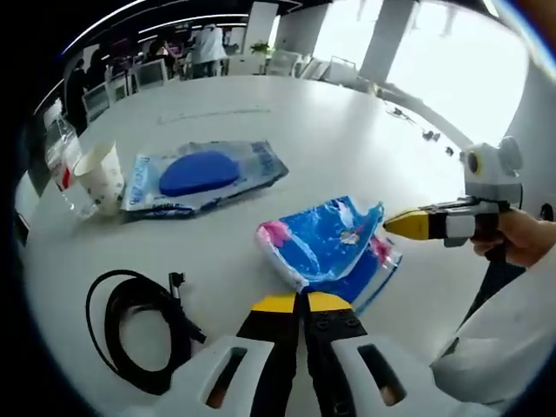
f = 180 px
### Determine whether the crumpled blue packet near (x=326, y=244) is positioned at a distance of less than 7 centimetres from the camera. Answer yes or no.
No

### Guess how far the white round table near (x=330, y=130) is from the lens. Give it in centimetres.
39.5 centimetres

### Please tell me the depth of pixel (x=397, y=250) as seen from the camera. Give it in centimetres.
20.9 centimetres

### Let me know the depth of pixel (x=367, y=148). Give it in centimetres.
37.9 centimetres

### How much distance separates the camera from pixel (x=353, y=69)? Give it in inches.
66.6 inches

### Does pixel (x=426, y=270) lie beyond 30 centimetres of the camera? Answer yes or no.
No

